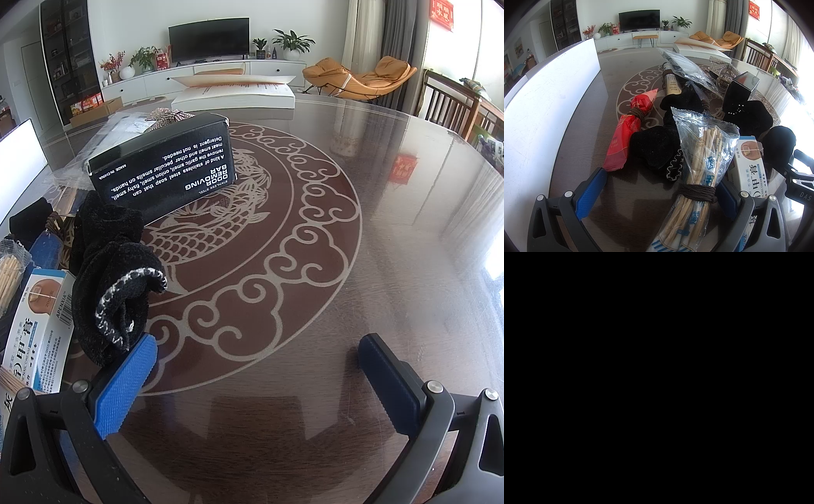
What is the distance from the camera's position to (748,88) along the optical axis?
4.42 inches

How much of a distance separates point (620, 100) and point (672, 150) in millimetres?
129

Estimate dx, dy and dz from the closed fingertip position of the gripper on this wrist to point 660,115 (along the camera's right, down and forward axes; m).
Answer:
(0.006, -0.059, 0.027)

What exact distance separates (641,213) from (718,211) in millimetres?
74

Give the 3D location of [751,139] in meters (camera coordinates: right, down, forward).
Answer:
(0.106, 0.006, 0.101)

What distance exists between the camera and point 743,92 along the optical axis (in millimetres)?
118

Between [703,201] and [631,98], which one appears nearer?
[703,201]

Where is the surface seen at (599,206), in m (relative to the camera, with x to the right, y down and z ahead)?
(-0.055, 0.070, 0.092)

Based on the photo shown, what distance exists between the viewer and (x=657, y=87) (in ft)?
0.659

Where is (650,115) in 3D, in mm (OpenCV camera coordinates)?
(-8, -25, 159)

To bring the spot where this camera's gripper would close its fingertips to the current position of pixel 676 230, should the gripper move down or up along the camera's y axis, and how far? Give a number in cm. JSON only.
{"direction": "down", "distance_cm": 2.5}

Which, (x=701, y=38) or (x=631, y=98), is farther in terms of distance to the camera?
(x=701, y=38)

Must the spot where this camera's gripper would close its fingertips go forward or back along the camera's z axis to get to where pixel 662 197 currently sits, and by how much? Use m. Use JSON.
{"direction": "back", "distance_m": 0.031}

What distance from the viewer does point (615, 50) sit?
1881mm

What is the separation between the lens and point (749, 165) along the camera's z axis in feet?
0.282

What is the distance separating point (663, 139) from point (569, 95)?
17.1cm

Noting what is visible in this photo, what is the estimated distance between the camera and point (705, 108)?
130mm

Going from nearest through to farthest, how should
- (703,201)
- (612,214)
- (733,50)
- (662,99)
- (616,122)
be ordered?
(703,201), (612,214), (662,99), (616,122), (733,50)

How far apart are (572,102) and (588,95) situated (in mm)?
41

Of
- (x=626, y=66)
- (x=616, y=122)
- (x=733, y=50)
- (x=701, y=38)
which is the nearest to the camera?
(x=616, y=122)

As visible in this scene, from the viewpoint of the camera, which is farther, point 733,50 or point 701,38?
point 733,50

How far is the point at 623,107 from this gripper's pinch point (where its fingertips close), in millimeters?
97

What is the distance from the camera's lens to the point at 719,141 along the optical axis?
80mm

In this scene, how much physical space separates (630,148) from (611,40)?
2839mm

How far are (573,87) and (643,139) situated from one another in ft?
0.551

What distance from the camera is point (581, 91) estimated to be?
0.188 m

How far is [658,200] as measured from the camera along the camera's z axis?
0.098 metres
